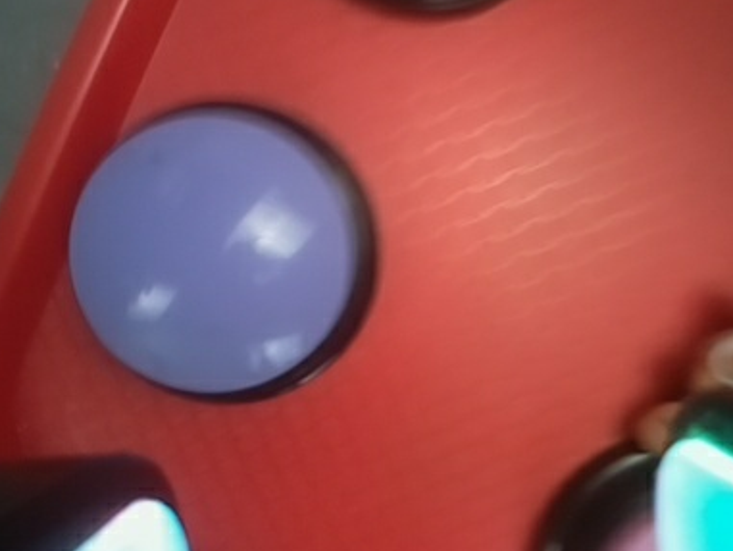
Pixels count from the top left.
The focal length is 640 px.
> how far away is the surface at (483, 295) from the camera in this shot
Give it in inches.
~7.6 in.
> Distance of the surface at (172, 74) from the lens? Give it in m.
~0.190 m.
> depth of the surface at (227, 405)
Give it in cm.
~19.3 cm.
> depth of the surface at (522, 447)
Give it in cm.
~19.6 cm.
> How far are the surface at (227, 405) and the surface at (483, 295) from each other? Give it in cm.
~8.4 cm.
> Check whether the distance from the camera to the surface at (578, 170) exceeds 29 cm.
No.
